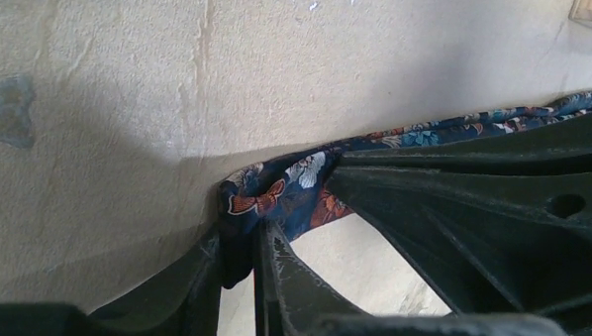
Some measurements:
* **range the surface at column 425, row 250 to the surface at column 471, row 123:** 10.7 cm
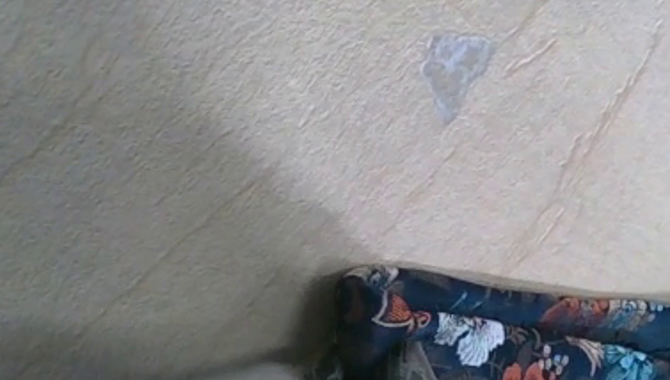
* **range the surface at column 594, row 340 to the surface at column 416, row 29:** 11.5 cm
